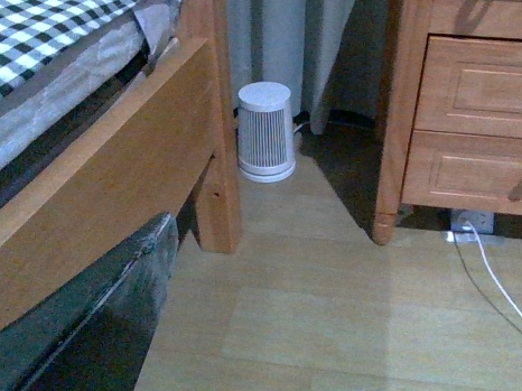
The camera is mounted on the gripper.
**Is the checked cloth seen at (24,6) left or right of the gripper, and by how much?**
23.3 centimeters left.

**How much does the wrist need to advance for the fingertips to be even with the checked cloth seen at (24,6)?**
27.3 centimeters.

